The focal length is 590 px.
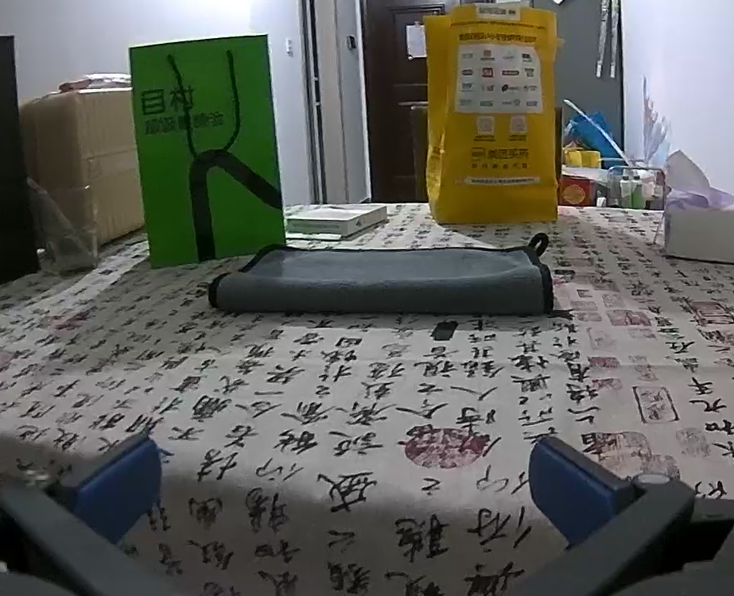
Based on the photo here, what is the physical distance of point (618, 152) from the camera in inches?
105.30

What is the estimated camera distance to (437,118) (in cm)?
84.0

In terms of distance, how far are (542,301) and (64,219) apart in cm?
58.8

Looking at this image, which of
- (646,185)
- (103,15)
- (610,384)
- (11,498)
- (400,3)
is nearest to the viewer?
(11,498)

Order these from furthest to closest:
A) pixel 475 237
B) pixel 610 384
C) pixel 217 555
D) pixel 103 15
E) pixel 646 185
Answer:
pixel 103 15, pixel 646 185, pixel 475 237, pixel 610 384, pixel 217 555

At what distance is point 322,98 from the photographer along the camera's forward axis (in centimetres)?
430.3

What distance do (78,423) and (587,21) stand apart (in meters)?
3.375

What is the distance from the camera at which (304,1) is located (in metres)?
3.718

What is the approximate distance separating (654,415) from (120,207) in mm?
769

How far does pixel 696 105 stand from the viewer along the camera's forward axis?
1686 mm

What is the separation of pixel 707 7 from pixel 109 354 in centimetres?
186.9

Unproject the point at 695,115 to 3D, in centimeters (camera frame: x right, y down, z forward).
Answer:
(111.8, -61.9, 171.7)

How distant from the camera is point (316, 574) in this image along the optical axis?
0.259 meters

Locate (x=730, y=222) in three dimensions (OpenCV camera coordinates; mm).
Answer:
(408, -85, 569)

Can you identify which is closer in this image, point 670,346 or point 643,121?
point 670,346

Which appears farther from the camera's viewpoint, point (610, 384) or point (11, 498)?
point (610, 384)

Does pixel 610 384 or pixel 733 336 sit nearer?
pixel 610 384

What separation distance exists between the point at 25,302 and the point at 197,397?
1.146ft

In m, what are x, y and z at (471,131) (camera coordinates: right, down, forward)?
(0.142, -0.224, 0.765)

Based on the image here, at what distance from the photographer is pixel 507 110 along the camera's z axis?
2.456 feet

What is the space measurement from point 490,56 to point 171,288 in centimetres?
49.6

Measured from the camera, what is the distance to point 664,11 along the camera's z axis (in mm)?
1947

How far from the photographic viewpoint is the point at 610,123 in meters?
3.037
